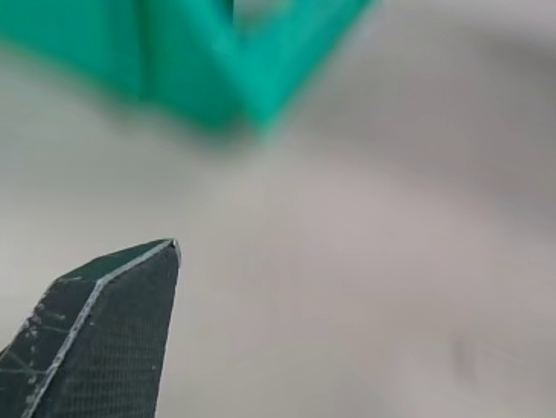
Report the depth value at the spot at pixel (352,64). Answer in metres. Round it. Close to 0.28 m.
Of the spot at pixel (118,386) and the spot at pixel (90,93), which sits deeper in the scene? The spot at pixel (90,93) is the more distant one.
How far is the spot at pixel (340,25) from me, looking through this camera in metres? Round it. It's roughly 0.26 m from the lens.
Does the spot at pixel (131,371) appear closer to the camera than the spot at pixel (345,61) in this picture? yes
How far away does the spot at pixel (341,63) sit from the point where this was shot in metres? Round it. Close to 0.28 m.
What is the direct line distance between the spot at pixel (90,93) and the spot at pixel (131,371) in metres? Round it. Around 0.18 m, point to point.
